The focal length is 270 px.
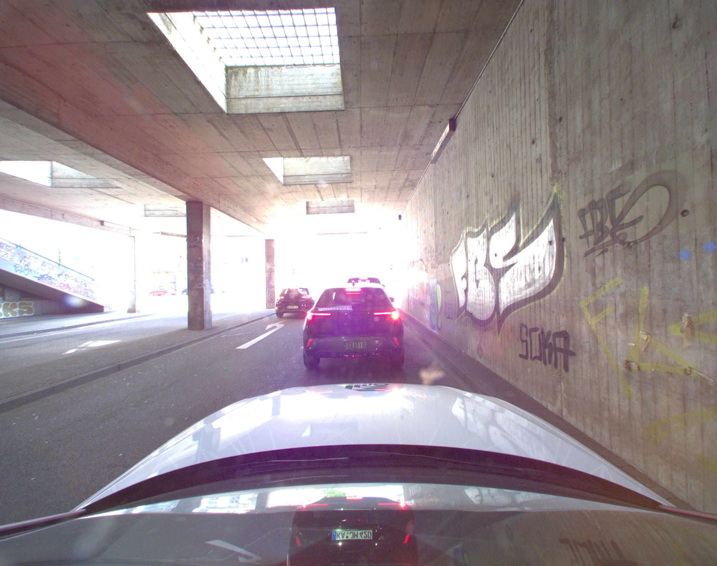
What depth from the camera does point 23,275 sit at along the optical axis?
11.9m

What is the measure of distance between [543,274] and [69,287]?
2017 cm

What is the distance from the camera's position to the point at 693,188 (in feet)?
5.45

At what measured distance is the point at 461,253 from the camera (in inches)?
217

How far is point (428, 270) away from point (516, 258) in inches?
184

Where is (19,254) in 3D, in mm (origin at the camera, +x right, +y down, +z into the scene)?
(-15091, -1142, 11765)

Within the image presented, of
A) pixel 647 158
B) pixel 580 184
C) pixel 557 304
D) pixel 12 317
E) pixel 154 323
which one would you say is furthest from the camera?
pixel 12 317

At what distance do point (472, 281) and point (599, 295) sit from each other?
2.68m

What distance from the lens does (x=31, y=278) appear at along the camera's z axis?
12171mm

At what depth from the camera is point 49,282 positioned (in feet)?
42.1

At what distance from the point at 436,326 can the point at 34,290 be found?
19.3 metres

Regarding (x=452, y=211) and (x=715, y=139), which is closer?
(x=715, y=139)

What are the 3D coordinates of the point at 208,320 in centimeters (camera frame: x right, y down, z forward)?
(-505, 126, 877)

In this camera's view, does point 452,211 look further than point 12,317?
No

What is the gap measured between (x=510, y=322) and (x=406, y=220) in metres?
8.98

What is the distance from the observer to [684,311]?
1.72 m

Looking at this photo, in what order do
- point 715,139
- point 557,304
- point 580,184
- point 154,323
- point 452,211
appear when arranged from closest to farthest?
point 715,139
point 580,184
point 557,304
point 452,211
point 154,323

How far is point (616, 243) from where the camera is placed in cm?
217

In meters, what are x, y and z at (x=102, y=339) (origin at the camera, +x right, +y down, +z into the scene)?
(-7.55, 1.66, 7.76)

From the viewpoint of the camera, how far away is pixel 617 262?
216 cm

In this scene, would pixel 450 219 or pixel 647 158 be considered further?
pixel 450 219

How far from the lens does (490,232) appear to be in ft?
14.0

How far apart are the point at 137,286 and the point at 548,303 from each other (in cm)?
1999
